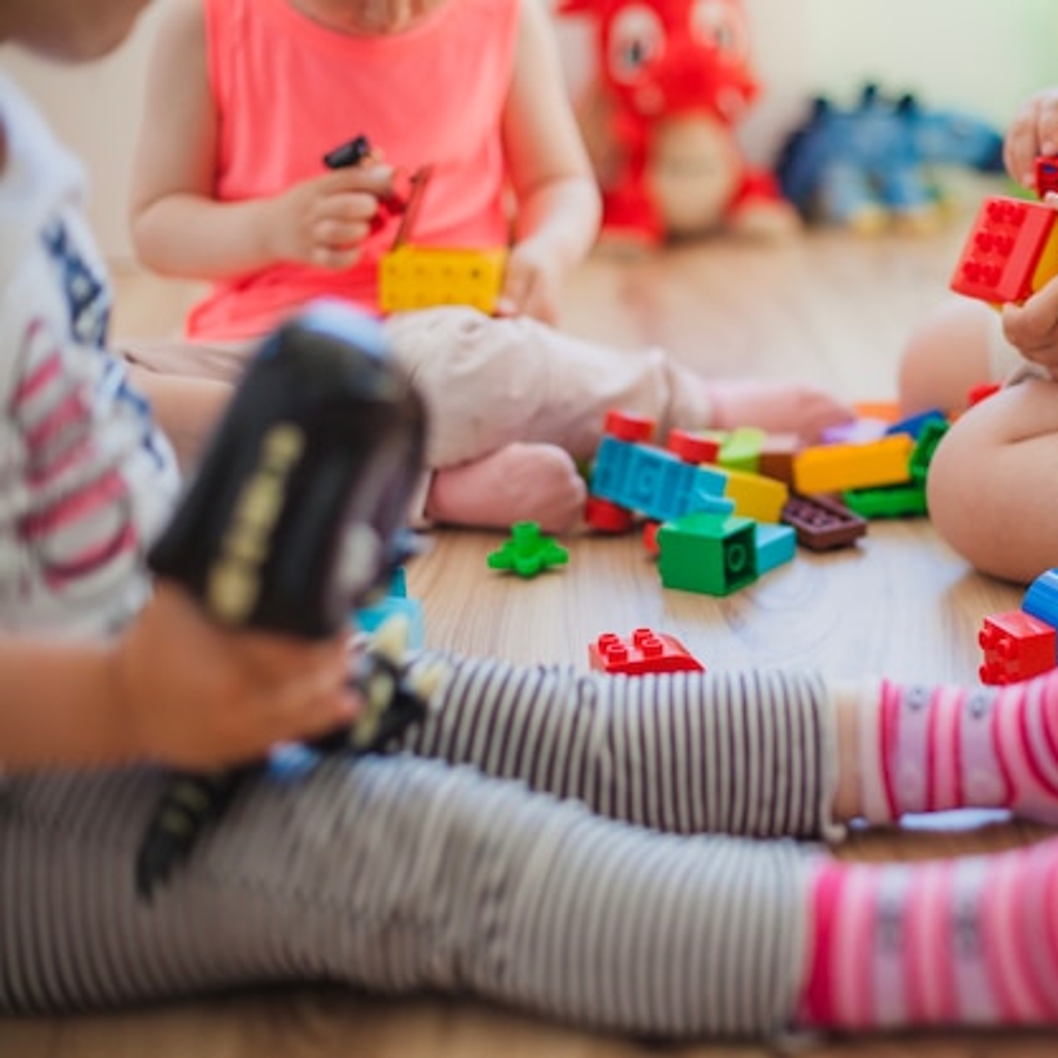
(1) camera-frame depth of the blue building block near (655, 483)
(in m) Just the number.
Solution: 1.425
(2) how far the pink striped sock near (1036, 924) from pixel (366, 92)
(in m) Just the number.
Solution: 0.772
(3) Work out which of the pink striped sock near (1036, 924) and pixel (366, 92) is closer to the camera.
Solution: pink striped sock near (1036, 924)
